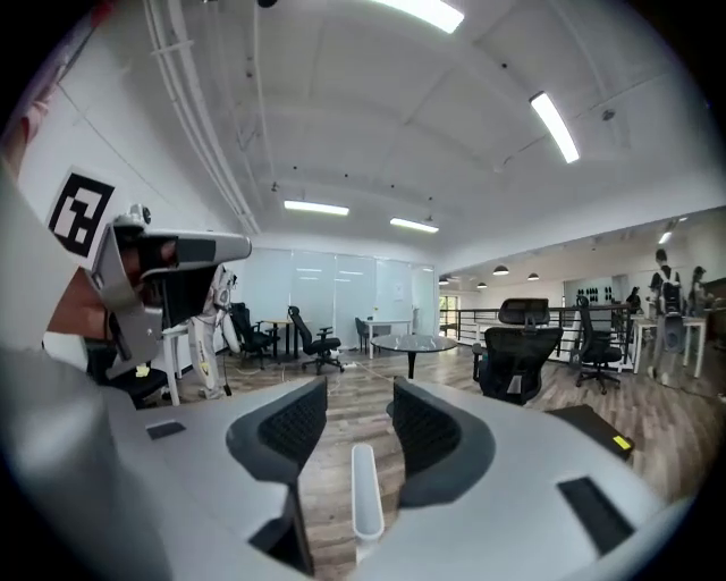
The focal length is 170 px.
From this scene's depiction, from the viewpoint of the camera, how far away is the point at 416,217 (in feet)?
14.020

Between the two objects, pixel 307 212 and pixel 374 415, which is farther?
pixel 307 212

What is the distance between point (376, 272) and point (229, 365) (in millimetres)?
3706

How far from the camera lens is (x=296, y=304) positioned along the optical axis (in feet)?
12.305

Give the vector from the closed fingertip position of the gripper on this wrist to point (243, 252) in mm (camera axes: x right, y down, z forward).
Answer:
(-123, -100, 58)

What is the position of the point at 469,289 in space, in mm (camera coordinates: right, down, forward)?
(3717, -182, 5426)

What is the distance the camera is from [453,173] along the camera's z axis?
2783 millimetres

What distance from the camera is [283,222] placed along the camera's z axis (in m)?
3.740

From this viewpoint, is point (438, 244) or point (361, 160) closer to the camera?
point (361, 160)

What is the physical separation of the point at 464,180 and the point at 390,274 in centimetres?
282.3

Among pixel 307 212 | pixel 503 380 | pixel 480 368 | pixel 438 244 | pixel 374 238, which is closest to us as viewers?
pixel 503 380

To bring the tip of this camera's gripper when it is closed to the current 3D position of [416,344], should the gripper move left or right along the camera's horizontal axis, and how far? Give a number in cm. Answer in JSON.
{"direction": "right", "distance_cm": 45.5}

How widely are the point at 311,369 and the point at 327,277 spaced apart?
216.4 centimetres

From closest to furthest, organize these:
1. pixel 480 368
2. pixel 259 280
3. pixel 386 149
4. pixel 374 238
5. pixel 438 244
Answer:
pixel 480 368, pixel 386 149, pixel 259 280, pixel 374 238, pixel 438 244

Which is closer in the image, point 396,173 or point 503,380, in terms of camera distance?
point 503,380

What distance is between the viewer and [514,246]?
2.835m

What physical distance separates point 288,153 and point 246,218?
143.8 cm

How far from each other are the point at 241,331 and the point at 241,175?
9.761ft

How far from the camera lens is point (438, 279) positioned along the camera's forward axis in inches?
199.64

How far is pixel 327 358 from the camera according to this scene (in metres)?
2.762

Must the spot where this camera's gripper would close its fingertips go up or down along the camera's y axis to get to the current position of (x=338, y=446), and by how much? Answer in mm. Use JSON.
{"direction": "down", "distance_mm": 1010}

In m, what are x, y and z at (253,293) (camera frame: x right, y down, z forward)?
(-2.412, -0.041, 3.470)

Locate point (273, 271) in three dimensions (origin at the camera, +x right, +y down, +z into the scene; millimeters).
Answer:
(-1994, -531, 3641)

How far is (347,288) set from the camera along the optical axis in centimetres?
414.6

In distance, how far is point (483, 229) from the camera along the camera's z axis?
11.583 feet

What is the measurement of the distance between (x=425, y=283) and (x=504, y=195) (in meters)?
3.061

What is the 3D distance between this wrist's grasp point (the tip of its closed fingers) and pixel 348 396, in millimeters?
1956
